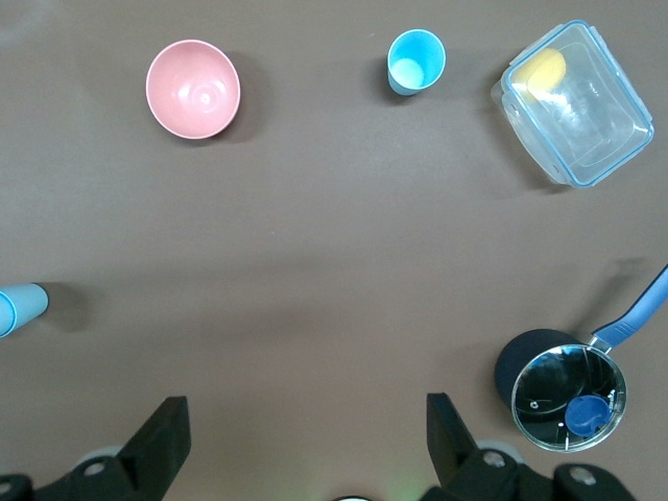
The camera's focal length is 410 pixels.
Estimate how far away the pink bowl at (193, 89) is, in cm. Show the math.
True size ~ 13.5 cm
Edges: (193, 40), (193, 138)
Apparent size = 138 - 40 = 98 px
Depth = focal length * true size / apparent size = 410 * 13.5 / 98 = 56.5 cm
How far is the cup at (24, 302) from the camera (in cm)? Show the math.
True size ~ 6.5 cm
Edges: (24, 284), (24, 325)
Apparent size = 325 - 284 = 41 px
Depth = focal length * true size / apparent size = 410 * 6.5 / 41 = 65.0 cm
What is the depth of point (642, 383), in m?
0.677
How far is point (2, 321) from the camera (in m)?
0.563
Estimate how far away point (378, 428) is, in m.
0.697
